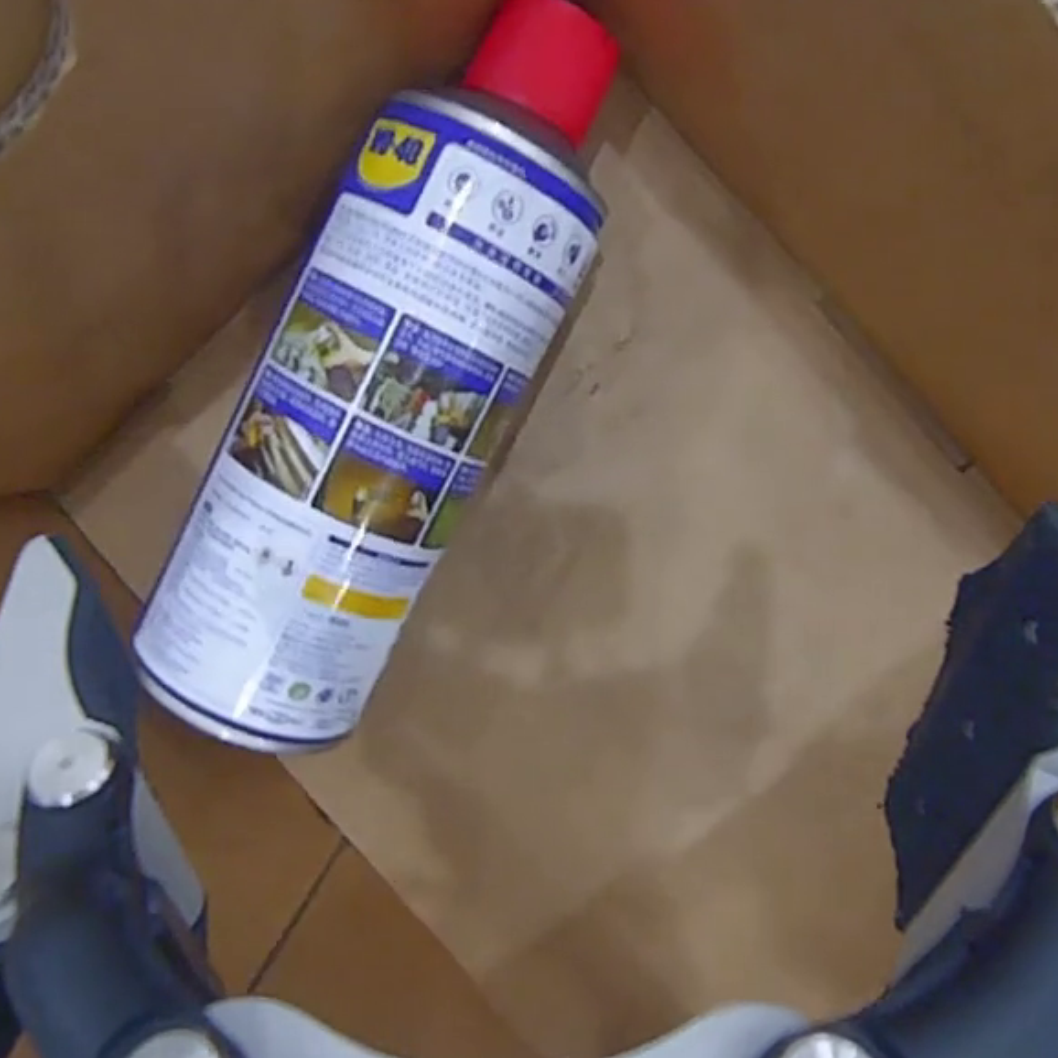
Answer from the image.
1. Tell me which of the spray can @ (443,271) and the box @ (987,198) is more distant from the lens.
The spray can
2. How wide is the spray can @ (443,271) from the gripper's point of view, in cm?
6.1 cm
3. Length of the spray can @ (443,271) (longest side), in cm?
19.7 cm
